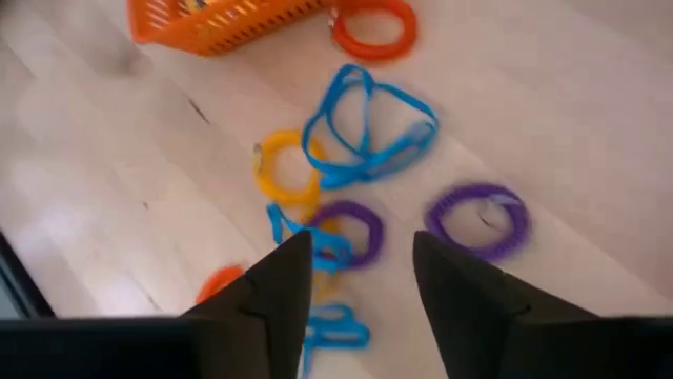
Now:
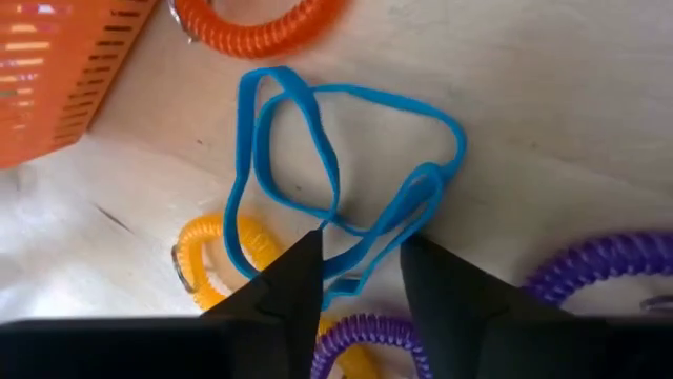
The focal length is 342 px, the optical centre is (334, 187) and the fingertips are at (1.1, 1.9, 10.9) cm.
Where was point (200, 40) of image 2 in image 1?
[334, 38]
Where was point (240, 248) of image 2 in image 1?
[308, 151]
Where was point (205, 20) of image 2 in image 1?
[340, 29]
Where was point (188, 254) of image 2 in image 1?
[264, 148]
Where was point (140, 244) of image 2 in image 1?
[211, 132]
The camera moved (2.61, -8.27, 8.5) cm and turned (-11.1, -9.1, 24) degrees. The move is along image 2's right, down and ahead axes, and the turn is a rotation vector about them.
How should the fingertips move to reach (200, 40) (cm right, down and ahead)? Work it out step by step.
Same point in image 1: (334, 38)
Lens distortion: small
With the camera's turn undone = (334, 38) rotated by (11.1, 9.1, -24) degrees = (308, -44)
Disparity in x = 308 - 200 = 108 px
Pixels from centre = 308 - 334 = -26 px
Depth = (focal length * move right - pixels from centre * move ahead) / disparity = (342 * 2.61 - (-26) * 8.5) / 108 = (892.62 - (-221)) / 108 = 1113.62 / 108 = 10.3 cm
Right of the camera = (x - centre x) * depth / focal length = (200 - 334) * 10.3 / 342 = -4.0 cm
Down from the camera = (y - centre y) * depth / focal length = (40 - 187) * 10.3 / 342 = -4.4 cm
From the fingertips = (right, down, depth) - fingertips = (-4.0, -4.4, 10.3) - (1.1, 1.9, 10.9) = (-5.1, -6.3, -0.6) cm
Between the fingers? no
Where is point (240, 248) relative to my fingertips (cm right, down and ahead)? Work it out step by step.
Same point in image 1: (308, 151)
Lens distortion: small
With the camera's turn undone = (308, 151) rotated by (11.1, 9.1, -24) degrees = (334, 87)
Disparity in y = 87 - 248 = -161 px
Pixels from centre = 87 - 187 = -100 px
Depth = (focal length * move down - pixels from centre * move ahead) / disparity = (342 * (-8.27) - (-100) * 8.5) / (-161) = (-2828.34 - (-850)) / (-161) = -1978.34 / (-161) = 12.3 cm
Right of the camera = (x - centre x) * depth / focal length = (240 - 334) * 12.3 / 342 = -3.4 cm
Down from the camera = (y - centre y) * depth / focal length = (248 - 187) * 12.3 / 342 = 2.2 cm
From the fingertips = (right, down, depth) - fingertips = (-3.4, 2.2, 12.3) - (1.1, 1.9, 10.9) = (-4.5, 0.3, 1.4) cm
Between the fingers? maybe
